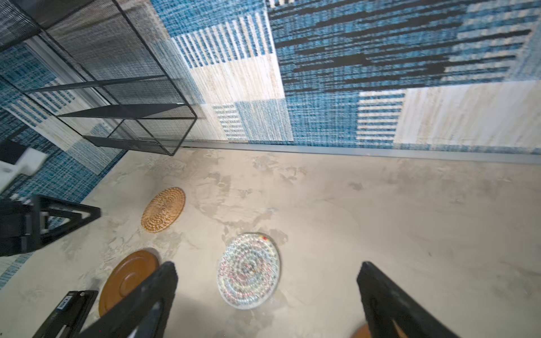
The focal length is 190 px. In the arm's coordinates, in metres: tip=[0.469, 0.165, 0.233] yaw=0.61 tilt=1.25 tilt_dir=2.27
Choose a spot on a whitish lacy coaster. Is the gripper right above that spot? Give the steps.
Whitish lacy coaster: at (248, 270)
Spot straight below the gripper: (312, 328)
Gap right in the picture ≈ -0.087 m
Gap up in the picture ≈ 0.072 m
Picture right, in the arm's axes = (cos(yaw), sin(yaw)) = (cos(0.61), sin(0.61)) = (0.820, 0.573)
Picture up, in the arm's axes = (-sin(yaw), cos(yaw)) = (-0.573, 0.820)
Move = gap right × picture right + gap up × picture up = -0.087 × (0.820, 0.573) + 0.072 × (-0.573, 0.820) = (-0.113, 0.009) m
New position = tip + move = (0.469, 0.165) + (-0.113, 0.009) = (0.356, 0.174) m
Length of the move = √((-0.113)² + 0.009²) = 0.113 m
Lined up (within 0.02 m)? 0.113 ≥ 0.02, so no
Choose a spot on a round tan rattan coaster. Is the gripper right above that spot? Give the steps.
Round tan rattan coaster: at (164, 208)
Spot straight below the gripper: (312, 328)
Gap right in the picture ≈ -0.301 m
Gap up in the picture ≈ 0.217 m
Picture right, in the arm's axes = (cos(yaw), sin(yaw)) = (cos(0.61), sin(0.61)) = (0.820, 0.573)
Picture up, in the arm's axes = (-sin(yaw), cos(yaw)) = (-0.573, 0.820)
Move = gap right × picture right + gap up × picture up = -0.301 × (0.820, 0.573) + 0.217 × (-0.573, 0.820) = (-0.371, 0.005) m
New position = tip + move = (0.469, 0.165) + (-0.371, 0.005) = (0.098, 0.170) m
Length of the move = √((-0.371)² + 0.005²) = 0.371 m
Lined up (within 0.02 m)? 0.371 ≥ 0.02, so no
